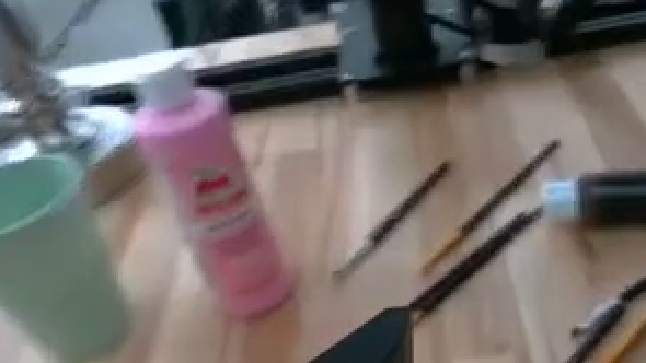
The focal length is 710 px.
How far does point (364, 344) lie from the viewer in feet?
0.305

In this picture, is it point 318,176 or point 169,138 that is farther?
point 318,176

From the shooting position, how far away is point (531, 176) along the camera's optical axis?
0.506m

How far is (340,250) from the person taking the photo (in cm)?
49.2

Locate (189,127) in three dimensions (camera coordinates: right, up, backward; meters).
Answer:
(-0.066, 0.027, -0.390)

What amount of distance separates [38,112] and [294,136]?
0.198m

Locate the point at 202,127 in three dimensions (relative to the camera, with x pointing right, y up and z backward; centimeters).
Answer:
(-6.0, 2.7, -39.3)

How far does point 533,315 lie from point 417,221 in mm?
127

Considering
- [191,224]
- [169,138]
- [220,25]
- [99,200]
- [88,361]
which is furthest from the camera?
[220,25]

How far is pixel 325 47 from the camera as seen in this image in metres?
0.758

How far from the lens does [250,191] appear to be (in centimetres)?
42.5

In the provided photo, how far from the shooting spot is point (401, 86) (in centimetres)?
66.5

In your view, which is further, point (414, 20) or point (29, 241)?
point (414, 20)

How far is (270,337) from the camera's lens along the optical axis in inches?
17.31

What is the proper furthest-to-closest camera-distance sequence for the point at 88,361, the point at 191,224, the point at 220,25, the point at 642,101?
the point at 220,25 > the point at 642,101 > the point at 88,361 > the point at 191,224

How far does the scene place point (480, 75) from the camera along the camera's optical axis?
657mm

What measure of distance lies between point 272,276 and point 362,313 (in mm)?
60

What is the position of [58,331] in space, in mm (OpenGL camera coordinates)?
(-152, -89, -452)

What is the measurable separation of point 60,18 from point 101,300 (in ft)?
11.991

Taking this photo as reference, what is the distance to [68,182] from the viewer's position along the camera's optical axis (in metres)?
0.456

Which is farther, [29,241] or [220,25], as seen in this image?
[220,25]

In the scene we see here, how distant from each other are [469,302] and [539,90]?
0.265 m

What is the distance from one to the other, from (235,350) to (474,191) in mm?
199
